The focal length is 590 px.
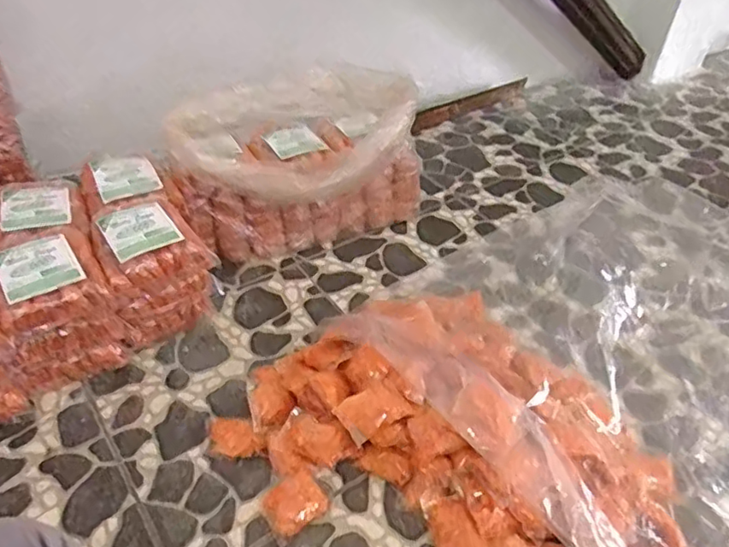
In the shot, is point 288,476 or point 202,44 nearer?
point 288,476

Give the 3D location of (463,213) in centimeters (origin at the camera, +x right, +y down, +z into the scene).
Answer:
(20.2, -12.4, 123.1)

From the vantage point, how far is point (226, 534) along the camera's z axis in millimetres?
693

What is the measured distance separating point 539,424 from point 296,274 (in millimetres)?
506

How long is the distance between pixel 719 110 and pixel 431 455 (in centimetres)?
143.0

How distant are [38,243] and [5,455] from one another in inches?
10.97

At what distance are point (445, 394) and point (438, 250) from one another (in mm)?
397

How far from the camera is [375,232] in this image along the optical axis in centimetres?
115.4

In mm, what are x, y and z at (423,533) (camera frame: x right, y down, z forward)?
(70, 314, 719)

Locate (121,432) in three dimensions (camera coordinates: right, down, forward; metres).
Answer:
(-0.329, 0.215, 0.781)

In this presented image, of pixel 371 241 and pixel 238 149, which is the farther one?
pixel 371 241

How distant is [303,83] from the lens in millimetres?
1016

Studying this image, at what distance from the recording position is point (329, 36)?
54.90 inches

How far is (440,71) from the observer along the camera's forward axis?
5.049 feet

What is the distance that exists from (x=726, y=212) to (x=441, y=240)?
0.632m

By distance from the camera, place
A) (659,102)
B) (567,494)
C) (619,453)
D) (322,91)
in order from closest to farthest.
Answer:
1. (567,494)
2. (619,453)
3. (322,91)
4. (659,102)

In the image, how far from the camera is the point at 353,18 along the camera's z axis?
1394mm

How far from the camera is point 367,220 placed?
1.130 m

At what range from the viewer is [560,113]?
1.606 m

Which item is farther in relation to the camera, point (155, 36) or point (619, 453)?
point (155, 36)

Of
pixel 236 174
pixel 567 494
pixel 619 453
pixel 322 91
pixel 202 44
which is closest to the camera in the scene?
pixel 567 494

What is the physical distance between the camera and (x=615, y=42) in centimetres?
171.2

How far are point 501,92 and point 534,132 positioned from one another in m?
0.202
